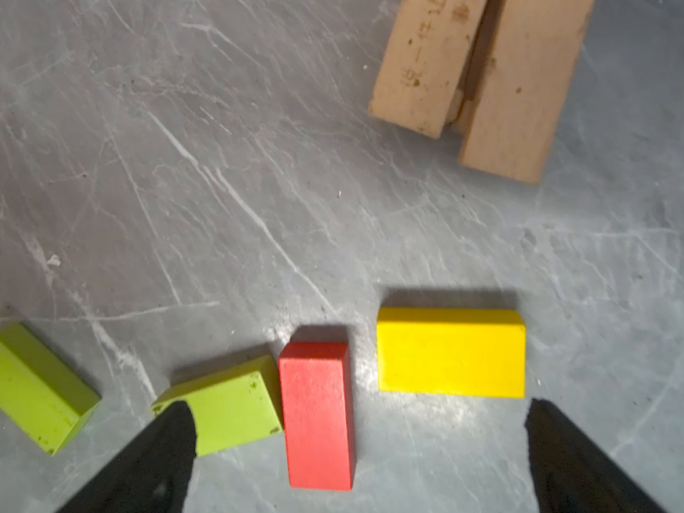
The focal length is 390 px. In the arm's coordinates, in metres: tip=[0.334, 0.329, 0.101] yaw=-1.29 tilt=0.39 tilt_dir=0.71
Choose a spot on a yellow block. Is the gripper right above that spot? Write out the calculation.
Yellow block: at (443, 350)
Going straight down, the gripper lands at: (387, 295)
Error right in the image ≈ 0.024 m
Error up in the image ≈ -0.016 m
Image right, in the arm's axes = (cos(yaw), sin(yaw)) = (cos(-1.29), sin(-1.29)) = (0.277, -0.961)
Image up, in the arm's axes = (-sin(yaw), cos(yaw)) = (0.961, 0.277)
Move = error right × image right + error up × image up = 0.024 × (0.277, -0.961) + (-0.016) × (0.961, 0.277) = (-0.009, -0.027) m
Target = tip + move = (0.334, 0.329) + (-0.009, -0.027) = (0.325, 0.302) m
Length of the move = √((-0.009)² + (-0.027)²) = 0.028 m
Lined up (within 0.02 m)? 0.028 ≥ 0.02, so no
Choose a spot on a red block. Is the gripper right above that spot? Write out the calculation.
Red block: at (312, 362)
Going straight down, the gripper lands at: (387, 295)
Error right in the image ≈ -0.031 m
Error up in the image ≈ -0.025 m
Image right, in the arm's axes = (cos(yaw), sin(yaw)) = (cos(-1.29), sin(-1.29)) = (0.277, -0.961)
Image up, in the arm's axes = (-sin(yaw), cos(yaw)) = (0.961, 0.277)
Move = error right × image right + error up × image up = -0.031 × (0.277, -0.961) + (-0.025) × (0.961, 0.277) = (-0.033, 0.023) m
Target = tip + move = (0.334, 0.329) + (-0.033, 0.023) = (0.301, 0.352) m
Length of the move = √((-0.033)² + 0.023²) = 0.040 m
Lined up (within 0.02 m)? 0.040 ≥ 0.02, so no
